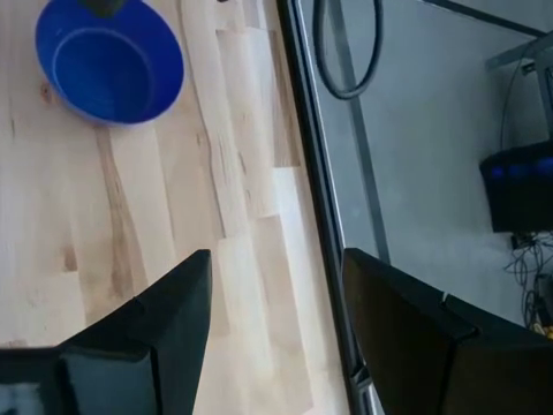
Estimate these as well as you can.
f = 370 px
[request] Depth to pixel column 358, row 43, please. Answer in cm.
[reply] 203.3 centimetres
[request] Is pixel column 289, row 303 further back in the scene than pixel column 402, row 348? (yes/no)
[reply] Yes
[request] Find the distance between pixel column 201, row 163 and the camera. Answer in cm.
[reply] 38.9 centimetres
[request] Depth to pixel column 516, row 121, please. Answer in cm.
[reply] 297.4 centimetres
